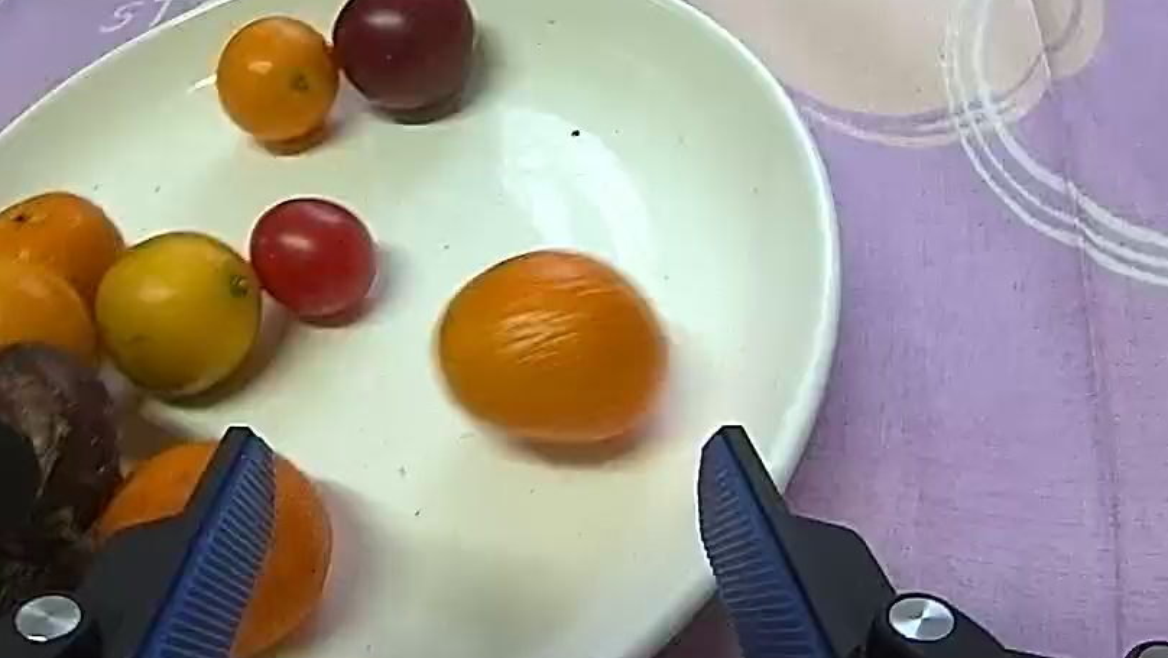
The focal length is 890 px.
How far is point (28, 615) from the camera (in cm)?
7.3
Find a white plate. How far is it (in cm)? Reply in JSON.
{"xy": [503, 582], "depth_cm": 15.9}
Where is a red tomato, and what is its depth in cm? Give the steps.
Position in the image: (311, 248)
Edge pixels: (250, 259), (375, 259)
Span in the image = 375 - 250 = 125 px
Physical span ≈ 3.0 cm
Distance from the camera = focal length * physical span / span in the image = 890 * 3.0 / 125 = 21.4 cm
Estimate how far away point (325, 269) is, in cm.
20.4
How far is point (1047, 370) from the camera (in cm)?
16.4
